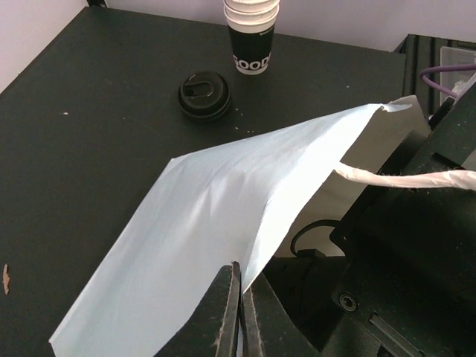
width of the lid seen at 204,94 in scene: 3 inches
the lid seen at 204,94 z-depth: 18 inches
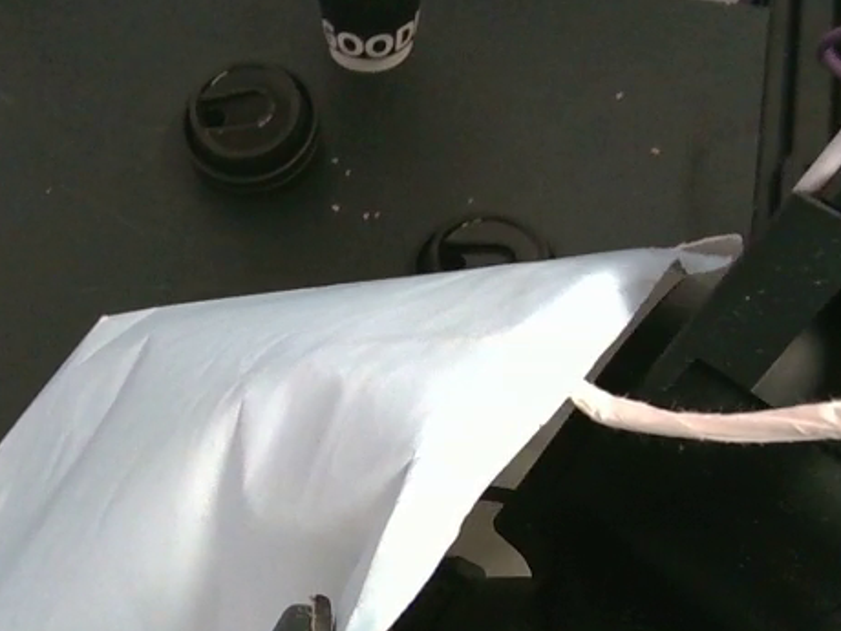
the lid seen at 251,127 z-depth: 17 inches
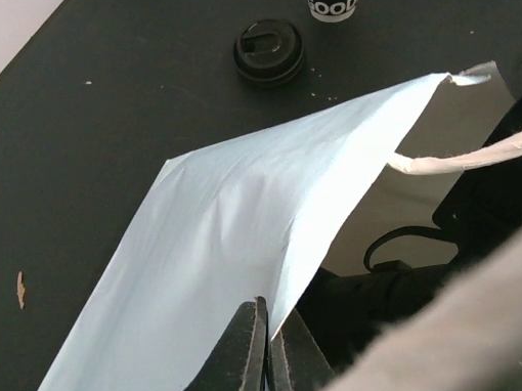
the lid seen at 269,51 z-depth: 18 inches
